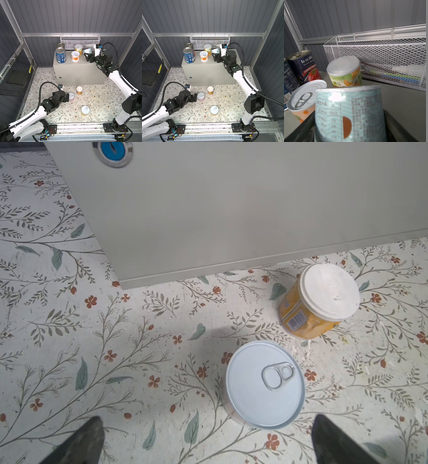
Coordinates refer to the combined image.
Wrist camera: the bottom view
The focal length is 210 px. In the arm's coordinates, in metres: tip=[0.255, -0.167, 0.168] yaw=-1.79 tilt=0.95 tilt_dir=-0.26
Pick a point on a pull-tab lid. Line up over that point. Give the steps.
Pull-tab lid: pixel (265, 383)
Spot straight below the gripper: (196, 427)
Gap right in the image ≈ 0.062 m
Gap up in the image ≈ 0.032 m
Image right, in the arm's axes = (cos(yaw), sin(yaw)) = (cos(-1.79), sin(-1.79)) = (-0.217, -0.976)
Image up, in the arm's axes = (-sin(yaw), cos(yaw)) = (0.976, -0.217)
Move = gap right * image right + gap up * image up = 0.062 * (-0.217, -0.976) + 0.032 * (0.976, -0.217) = (0.018, -0.067) m
Goal = tip + move = (0.255, -0.167) + (0.018, -0.067) = (0.273, -0.234) m
Length of the move = sqrt(0.018^2 + (-0.067)^2) = 0.069 m
Lined up before moving (within 0.02 m)? 0.069 >= 0.02, so no
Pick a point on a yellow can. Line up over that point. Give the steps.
Yellow can: pixel (319, 304)
Spot straight below the gripper: (196, 427)
Gap right in the image ≈ 0.125 m
Gap up in the image ≈ 0.105 m
Image right, in the arm's axes = (cos(yaw), sin(yaw)) = (cos(-1.79), sin(-1.79)) = (-0.217, -0.976)
Image up, in the arm's axes = (-sin(yaw), cos(yaw)) = (0.976, -0.217)
Move = gap right * image right + gap up * image up = 0.125 * (-0.217, -0.976) + 0.105 * (0.976, -0.217) = (0.075, -0.145) m
Goal = tip + move = (0.255, -0.167) + (0.075, -0.145) = (0.330, -0.312) m
Length of the move = sqrt(0.075^2 + (-0.145)^2) = 0.163 m
Lined up before moving (within 0.02 m)? 0.163 >= 0.02, so no
